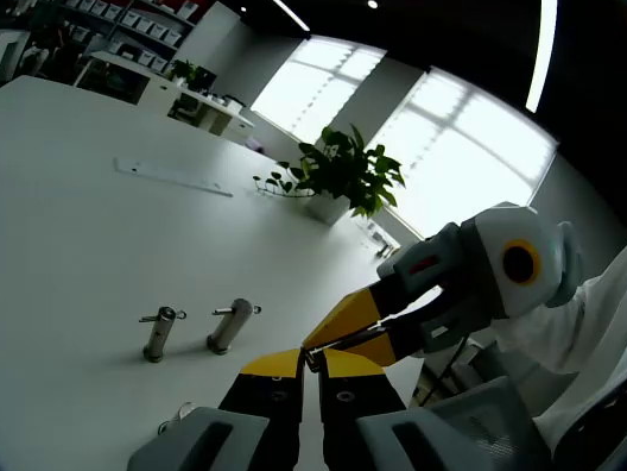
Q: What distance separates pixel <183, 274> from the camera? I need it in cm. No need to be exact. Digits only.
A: 28
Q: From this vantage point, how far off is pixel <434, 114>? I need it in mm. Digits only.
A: 2324
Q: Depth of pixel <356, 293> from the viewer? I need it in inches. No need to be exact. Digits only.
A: 5
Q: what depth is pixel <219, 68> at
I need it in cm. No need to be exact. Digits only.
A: 441
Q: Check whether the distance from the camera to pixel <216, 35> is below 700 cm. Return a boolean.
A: True
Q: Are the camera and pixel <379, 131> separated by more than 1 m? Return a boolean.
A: True
